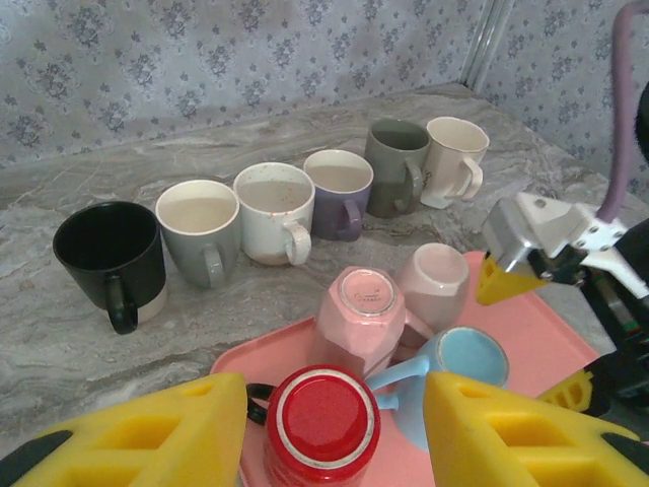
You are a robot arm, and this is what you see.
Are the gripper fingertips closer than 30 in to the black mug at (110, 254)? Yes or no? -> Yes
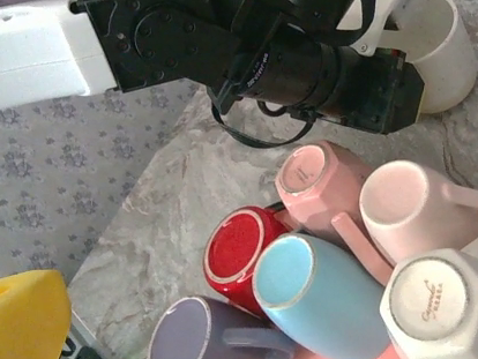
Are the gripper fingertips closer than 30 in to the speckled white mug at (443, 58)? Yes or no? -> Yes
